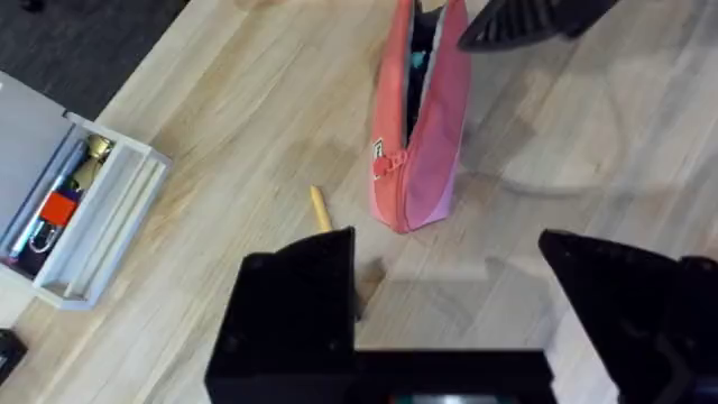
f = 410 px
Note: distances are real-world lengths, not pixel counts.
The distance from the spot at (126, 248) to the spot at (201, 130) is 15.7 centimetres.
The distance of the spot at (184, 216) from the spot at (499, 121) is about 35.6 centimetres.
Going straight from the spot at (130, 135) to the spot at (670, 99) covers 59.1 centimetres.
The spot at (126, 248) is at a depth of 45.4 centimetres.
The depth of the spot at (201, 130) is 48.0 centimetres.
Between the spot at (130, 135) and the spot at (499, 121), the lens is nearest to the spot at (499, 121).
